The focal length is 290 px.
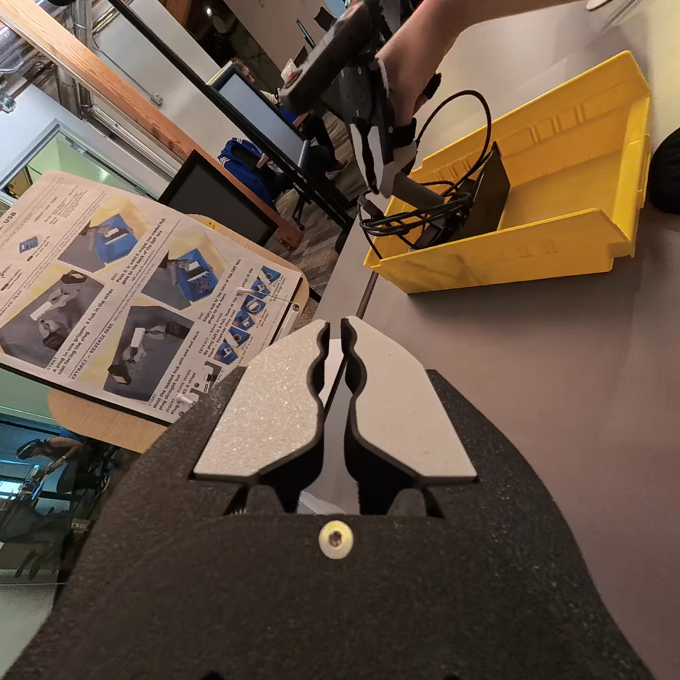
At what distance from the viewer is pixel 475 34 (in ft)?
2.932

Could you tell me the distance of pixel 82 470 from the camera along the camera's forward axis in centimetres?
422.3

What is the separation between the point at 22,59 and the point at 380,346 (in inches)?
151.35

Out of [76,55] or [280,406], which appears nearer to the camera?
[280,406]

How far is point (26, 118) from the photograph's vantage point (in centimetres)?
279.9

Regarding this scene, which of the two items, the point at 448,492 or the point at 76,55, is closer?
the point at 448,492

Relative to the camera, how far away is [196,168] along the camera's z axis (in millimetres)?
829

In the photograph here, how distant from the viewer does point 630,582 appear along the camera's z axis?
0.198m

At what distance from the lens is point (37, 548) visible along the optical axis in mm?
2974

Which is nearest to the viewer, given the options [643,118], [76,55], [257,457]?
[257,457]

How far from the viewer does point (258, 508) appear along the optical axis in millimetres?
56

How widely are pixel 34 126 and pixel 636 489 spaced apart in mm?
4749

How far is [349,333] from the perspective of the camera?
0.398 ft

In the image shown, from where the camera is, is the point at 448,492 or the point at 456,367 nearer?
the point at 448,492

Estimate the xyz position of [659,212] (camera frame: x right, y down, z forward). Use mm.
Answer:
(329, -131, 294)

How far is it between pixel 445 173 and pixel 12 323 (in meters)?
0.649

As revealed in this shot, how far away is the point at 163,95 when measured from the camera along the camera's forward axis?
4114mm

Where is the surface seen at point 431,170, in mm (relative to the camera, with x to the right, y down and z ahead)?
(155, -286, 482)

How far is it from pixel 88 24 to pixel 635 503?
4591mm

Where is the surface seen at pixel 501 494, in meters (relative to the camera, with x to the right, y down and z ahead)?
(0.034, 0.033, 0.060)

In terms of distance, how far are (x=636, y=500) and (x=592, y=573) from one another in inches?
2.49

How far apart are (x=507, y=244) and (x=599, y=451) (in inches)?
8.26

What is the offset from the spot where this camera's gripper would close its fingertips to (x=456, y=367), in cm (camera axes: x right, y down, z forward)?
(15.2, 4.3, 22.4)

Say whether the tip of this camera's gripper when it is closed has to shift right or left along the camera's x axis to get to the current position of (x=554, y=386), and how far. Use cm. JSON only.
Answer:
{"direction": "right", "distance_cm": 21.5}

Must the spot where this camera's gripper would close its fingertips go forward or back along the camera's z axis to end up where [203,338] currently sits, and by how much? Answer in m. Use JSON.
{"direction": "forward", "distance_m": 0.269}

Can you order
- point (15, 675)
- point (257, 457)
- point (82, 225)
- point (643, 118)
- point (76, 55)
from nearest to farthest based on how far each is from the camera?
point (15, 675), point (257, 457), point (643, 118), point (82, 225), point (76, 55)

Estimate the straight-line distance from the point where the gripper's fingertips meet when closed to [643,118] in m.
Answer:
0.420
